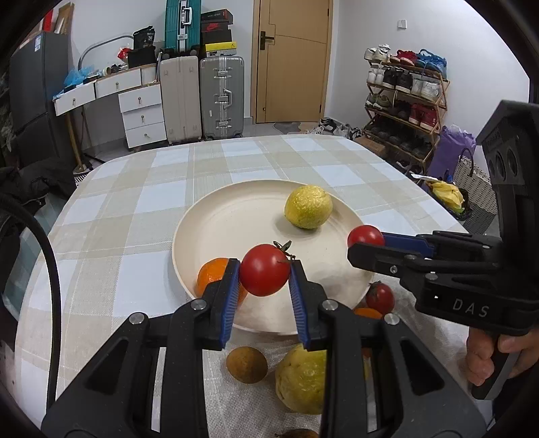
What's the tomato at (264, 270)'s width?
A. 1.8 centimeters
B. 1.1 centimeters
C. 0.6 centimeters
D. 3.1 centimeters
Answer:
D
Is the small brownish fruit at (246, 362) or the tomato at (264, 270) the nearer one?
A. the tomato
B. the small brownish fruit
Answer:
A
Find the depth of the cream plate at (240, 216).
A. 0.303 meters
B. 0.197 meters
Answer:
A
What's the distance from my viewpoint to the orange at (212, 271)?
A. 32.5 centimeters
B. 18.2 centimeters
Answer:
B
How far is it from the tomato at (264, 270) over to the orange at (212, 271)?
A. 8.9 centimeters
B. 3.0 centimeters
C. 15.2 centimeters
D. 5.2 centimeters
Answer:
A
